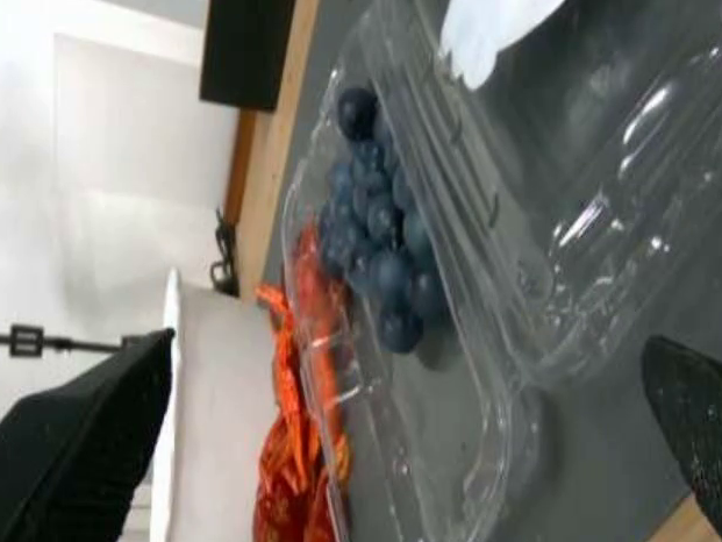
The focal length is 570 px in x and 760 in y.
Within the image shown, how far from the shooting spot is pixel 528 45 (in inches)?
7.51

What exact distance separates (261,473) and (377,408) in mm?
166

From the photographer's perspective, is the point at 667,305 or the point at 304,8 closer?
the point at 667,305

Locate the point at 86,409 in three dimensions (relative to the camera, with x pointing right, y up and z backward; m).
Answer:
(-0.043, -0.016, -0.086)

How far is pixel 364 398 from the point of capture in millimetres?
298

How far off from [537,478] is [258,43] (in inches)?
18.71

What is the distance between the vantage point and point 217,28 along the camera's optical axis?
1.790ft

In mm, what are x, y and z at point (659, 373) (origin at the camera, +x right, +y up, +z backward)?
(60, -16, -113)

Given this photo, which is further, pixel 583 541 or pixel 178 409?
pixel 178 409

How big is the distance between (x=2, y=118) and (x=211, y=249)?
299 millimetres

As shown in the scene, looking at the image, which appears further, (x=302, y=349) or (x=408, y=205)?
(x=302, y=349)

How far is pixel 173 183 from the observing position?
0.780 m

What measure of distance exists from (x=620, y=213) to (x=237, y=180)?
2.214 ft

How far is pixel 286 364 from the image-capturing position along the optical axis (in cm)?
32.5

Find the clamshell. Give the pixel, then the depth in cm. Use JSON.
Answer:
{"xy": [450, 391], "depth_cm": 21.7}

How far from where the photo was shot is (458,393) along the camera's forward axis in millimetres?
212

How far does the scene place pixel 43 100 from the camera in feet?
2.310

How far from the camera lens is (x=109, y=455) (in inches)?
3.58
